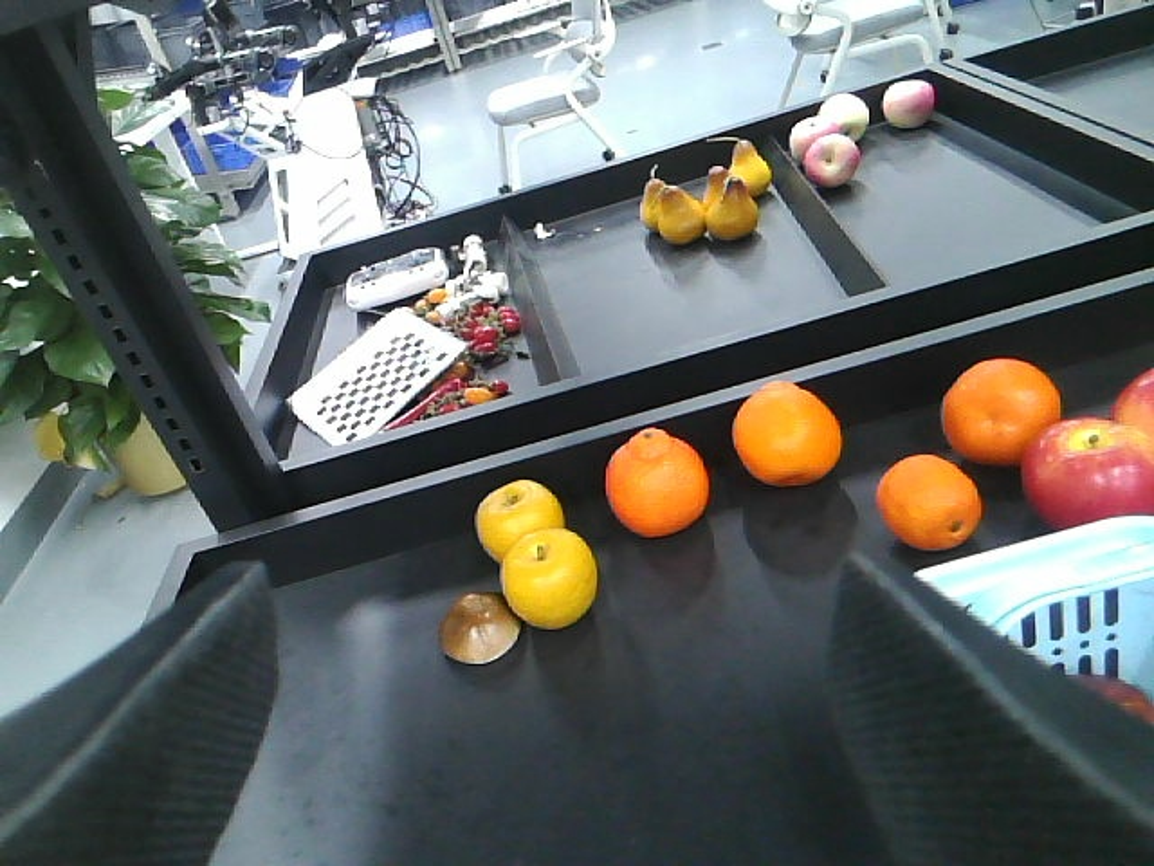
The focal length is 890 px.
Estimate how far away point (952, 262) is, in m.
1.092
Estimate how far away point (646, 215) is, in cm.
138.5
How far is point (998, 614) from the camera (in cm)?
49.1
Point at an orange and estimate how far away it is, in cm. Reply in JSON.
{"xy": [1003, 401], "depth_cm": 73.6}
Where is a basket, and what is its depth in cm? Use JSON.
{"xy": [1068, 594], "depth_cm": 48.8}
